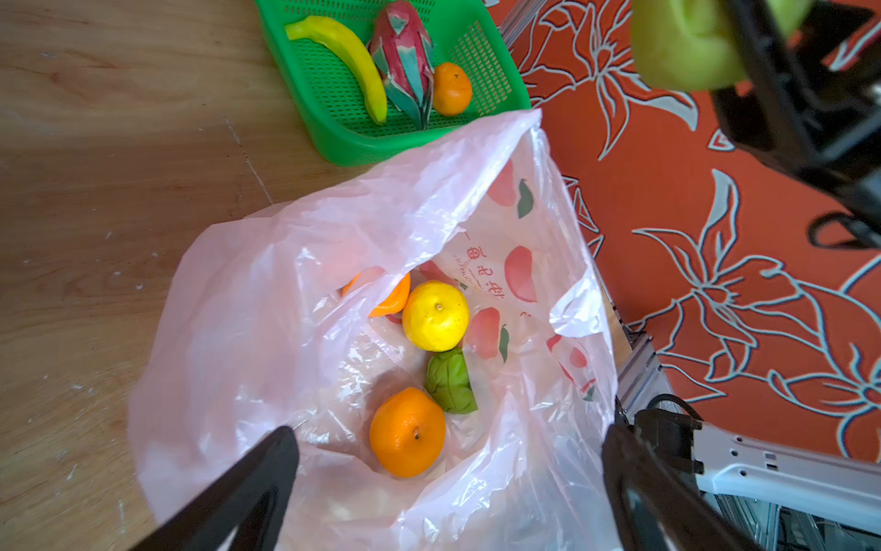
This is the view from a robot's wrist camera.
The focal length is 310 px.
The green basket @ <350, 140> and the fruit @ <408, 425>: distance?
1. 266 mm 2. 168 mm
1
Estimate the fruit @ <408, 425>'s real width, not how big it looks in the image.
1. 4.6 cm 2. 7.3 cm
2
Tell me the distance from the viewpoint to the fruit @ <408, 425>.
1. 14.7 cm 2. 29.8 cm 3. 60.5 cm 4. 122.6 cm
2
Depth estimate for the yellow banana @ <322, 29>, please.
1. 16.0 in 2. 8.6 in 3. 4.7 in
1
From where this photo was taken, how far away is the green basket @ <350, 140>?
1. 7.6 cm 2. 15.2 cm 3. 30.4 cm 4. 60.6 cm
3
